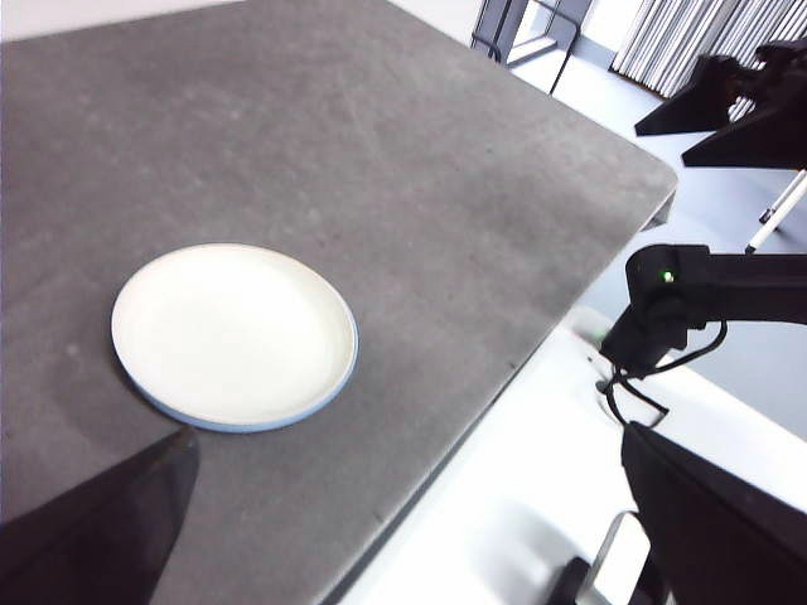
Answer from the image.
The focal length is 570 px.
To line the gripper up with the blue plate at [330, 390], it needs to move 74 millimeters to the left.
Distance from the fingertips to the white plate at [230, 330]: 443 millimeters.
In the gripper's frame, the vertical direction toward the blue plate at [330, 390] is down.
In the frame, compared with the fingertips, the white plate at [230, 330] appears higher.
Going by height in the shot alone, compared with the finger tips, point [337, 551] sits lower.
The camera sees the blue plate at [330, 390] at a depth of 507 millimeters.
